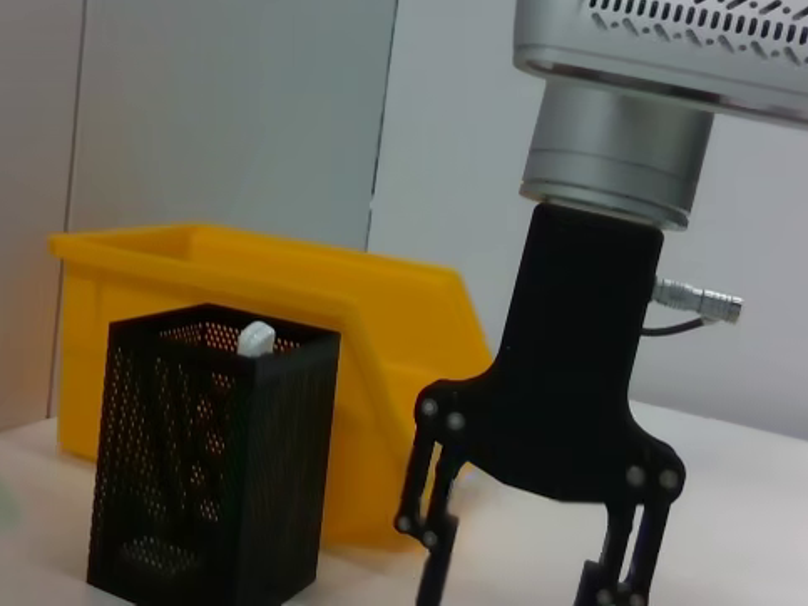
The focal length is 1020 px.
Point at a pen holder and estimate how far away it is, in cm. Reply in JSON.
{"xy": [211, 471], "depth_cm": 38.7}
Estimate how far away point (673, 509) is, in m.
0.579
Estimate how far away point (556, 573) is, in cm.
48.2
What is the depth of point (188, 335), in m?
0.458
